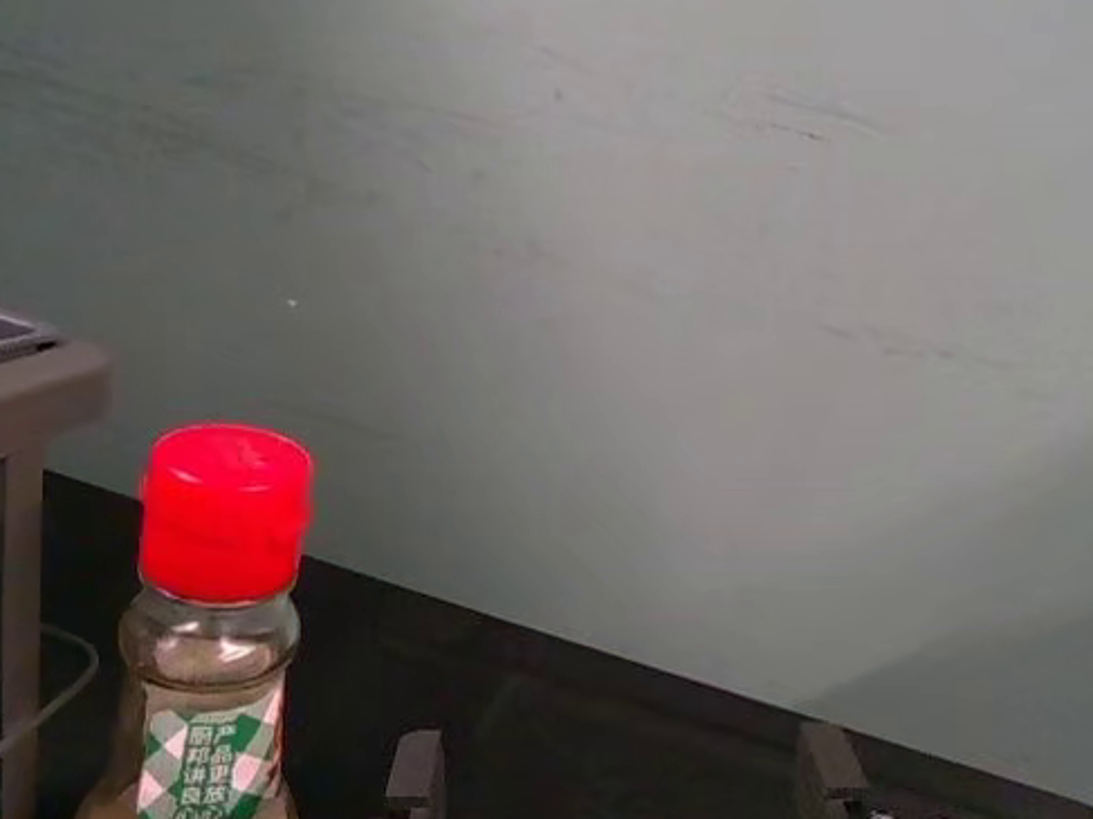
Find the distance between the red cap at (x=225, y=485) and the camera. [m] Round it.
0.16 meters
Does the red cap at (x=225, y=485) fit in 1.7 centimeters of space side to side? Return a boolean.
false
